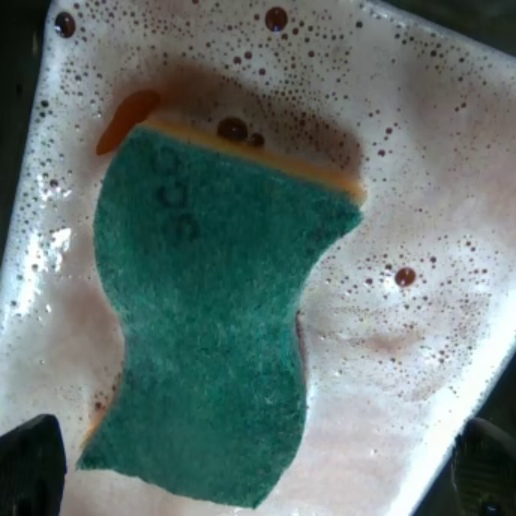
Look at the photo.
Prompt: What left-right shift would put the TCP in line with the green sponge @ (215, 225), in centimetres? Roughly is fine.
Response: 1 to the left

Prompt: would 12 cm of forward travel leave the gripper short of the green sponge @ (215, 225)
Yes or no?
Response: No

